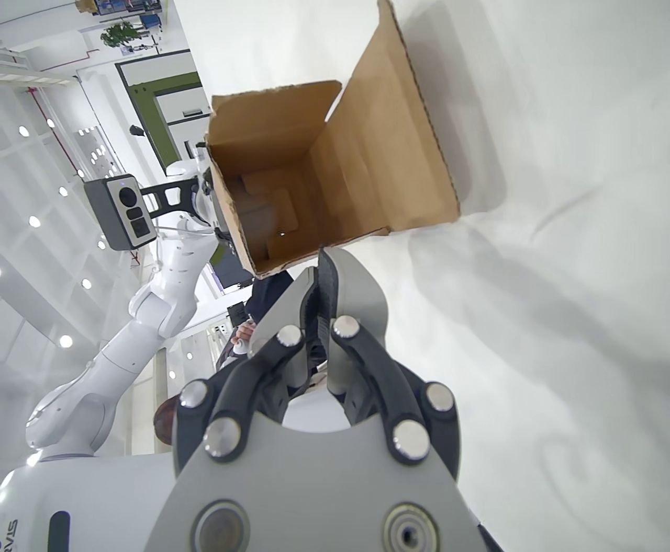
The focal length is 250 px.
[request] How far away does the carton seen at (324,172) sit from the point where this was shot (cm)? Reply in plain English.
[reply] The depth of the carton seen at (324,172) is 17.7 centimetres.
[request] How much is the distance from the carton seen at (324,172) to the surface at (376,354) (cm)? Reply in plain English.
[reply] A string stretched from the carton seen at (324,172) to the surface at (376,354) would measure 13.9 centimetres.
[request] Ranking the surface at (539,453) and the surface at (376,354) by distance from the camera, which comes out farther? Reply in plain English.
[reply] Between the surface at (539,453) and the surface at (376,354), the object deeper in the scene is the surface at (539,453).
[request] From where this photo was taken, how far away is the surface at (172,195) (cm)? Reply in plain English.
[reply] Measured from the camera, the surface at (172,195) is 29.3 centimetres away.
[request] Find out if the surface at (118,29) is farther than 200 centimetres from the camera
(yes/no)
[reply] Yes.
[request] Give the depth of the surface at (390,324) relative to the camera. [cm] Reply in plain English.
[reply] The surface at (390,324) is at a depth of 20.8 centimetres.
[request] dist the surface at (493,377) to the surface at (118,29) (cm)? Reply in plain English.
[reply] The distance separating the surface at (493,377) and the surface at (118,29) is roughly 600.8 centimetres.
